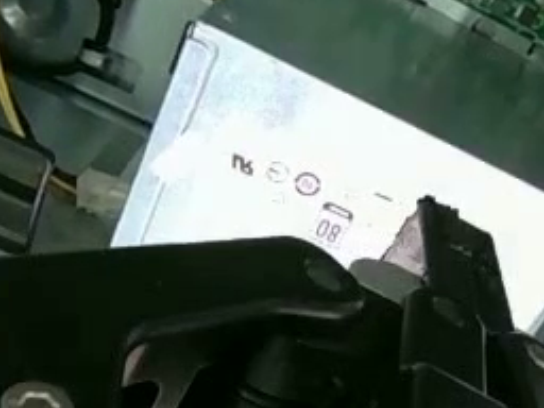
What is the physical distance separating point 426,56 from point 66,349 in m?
0.215

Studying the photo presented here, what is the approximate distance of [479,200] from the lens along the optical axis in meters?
0.214

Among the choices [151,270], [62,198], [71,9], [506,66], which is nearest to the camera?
[151,270]

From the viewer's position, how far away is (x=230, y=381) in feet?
0.349

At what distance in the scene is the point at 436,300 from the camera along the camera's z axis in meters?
0.118

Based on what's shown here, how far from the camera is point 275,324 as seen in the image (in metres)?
0.103

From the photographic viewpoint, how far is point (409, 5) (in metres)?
0.337

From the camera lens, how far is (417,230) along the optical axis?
14.6 cm

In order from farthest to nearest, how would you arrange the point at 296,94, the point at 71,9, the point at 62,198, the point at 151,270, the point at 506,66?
1. the point at 71,9
2. the point at 506,66
3. the point at 62,198
4. the point at 296,94
5. the point at 151,270

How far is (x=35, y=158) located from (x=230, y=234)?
5.5 centimetres

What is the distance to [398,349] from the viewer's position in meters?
0.108

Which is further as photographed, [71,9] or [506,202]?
[71,9]

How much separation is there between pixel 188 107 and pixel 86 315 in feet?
0.431

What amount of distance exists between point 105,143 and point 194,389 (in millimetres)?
264

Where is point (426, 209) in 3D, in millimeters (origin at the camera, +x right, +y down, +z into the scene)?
(28, 1, 153)

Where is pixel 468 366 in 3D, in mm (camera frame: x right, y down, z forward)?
(25, 21, 104)

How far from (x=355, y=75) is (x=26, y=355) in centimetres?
15.7

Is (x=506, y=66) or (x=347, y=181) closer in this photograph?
(x=347, y=181)

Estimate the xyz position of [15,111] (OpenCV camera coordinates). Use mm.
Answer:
(-88, -31, 311)

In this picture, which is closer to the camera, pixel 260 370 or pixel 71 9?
pixel 260 370

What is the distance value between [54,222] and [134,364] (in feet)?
0.645

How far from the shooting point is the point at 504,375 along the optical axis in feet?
0.371

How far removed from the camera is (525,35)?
33.5 centimetres
